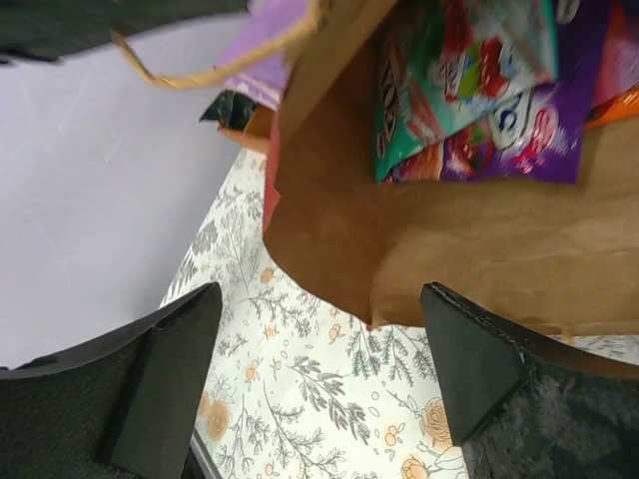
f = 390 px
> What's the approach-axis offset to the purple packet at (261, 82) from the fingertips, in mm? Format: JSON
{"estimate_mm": 358}
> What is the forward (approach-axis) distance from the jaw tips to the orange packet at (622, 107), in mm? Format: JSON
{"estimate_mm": 135}
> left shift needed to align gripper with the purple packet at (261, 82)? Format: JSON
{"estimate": true}
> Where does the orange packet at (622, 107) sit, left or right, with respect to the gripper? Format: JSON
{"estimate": "right"}
